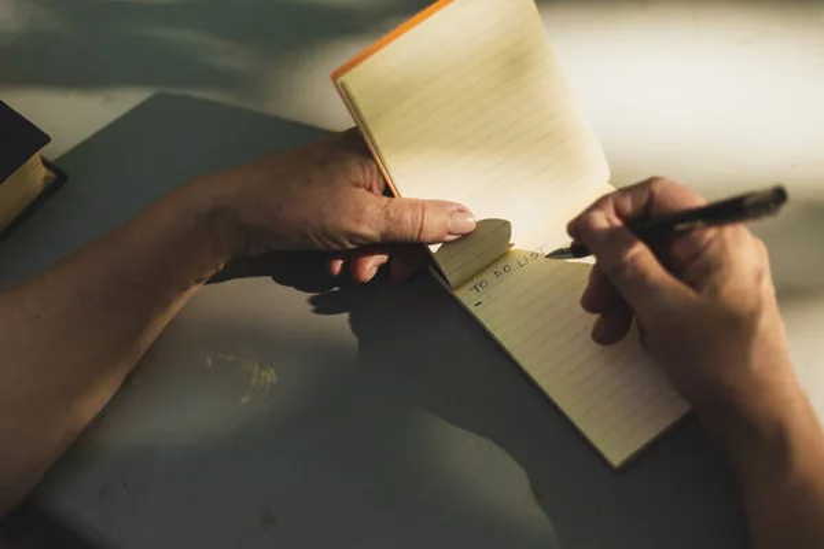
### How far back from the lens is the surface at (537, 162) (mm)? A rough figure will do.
689 mm.

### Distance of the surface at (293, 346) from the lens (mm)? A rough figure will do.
699 mm.

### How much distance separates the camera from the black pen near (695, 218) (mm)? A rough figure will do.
584 mm.

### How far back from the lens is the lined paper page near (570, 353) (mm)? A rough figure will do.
662 mm.

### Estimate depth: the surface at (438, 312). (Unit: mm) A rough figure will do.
697 mm.

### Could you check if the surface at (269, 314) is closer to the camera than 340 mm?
No.

